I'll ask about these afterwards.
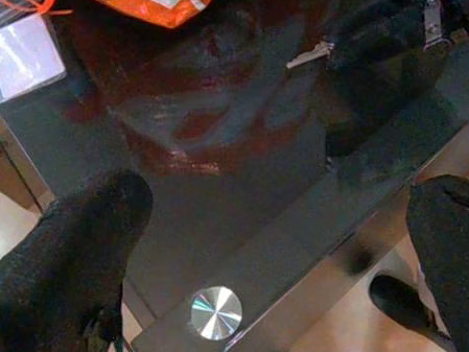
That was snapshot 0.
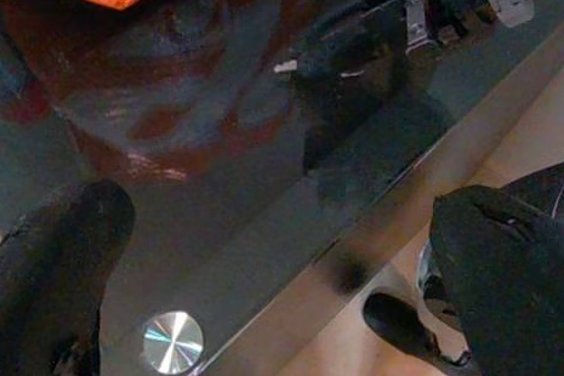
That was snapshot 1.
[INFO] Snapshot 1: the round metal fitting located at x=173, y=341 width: 0.027 meters
